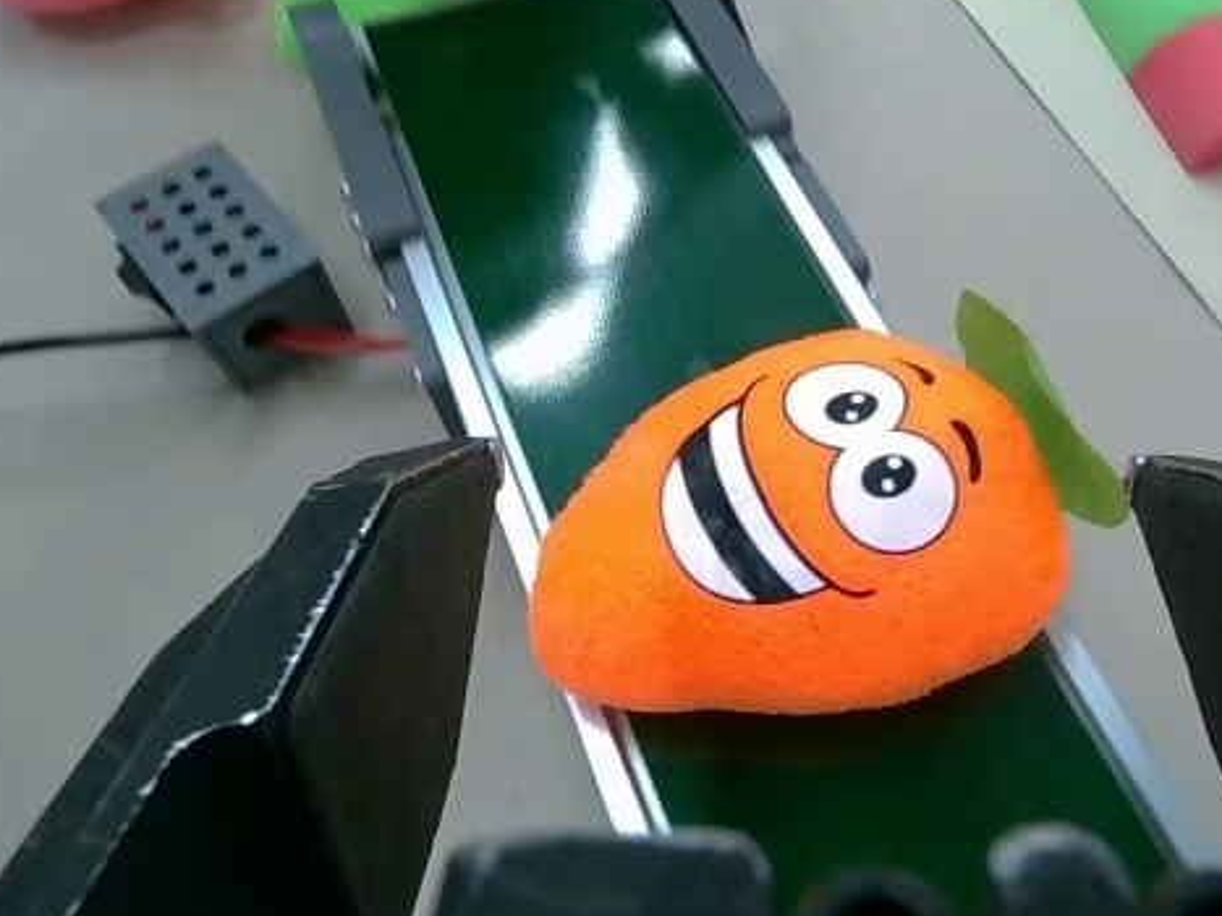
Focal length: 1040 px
Q1. How far should the jaws open to grab the toy at (809, 558)? (in inches) Return JSON.
A1. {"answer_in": 3.6}

Q2. Range to the toy at (809, 558)? (in inches) Return JSON.
A2. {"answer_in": 6.7}

